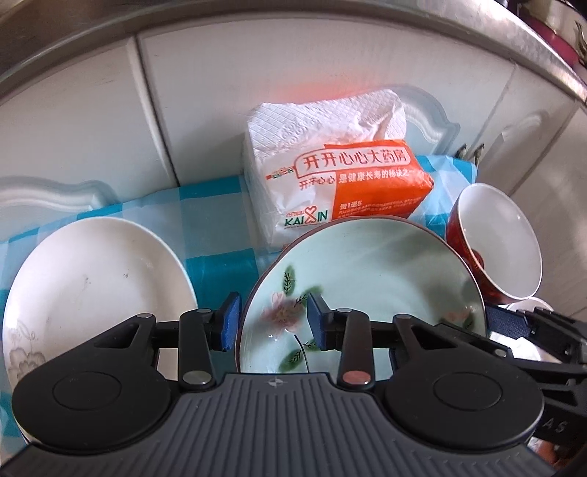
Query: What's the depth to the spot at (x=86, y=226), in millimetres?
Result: 186
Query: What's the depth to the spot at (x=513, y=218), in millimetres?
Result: 216
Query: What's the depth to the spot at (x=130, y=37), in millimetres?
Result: 121
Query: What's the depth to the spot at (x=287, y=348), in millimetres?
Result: 153
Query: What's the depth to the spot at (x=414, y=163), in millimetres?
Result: 194
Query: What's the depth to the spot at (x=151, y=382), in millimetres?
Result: 56
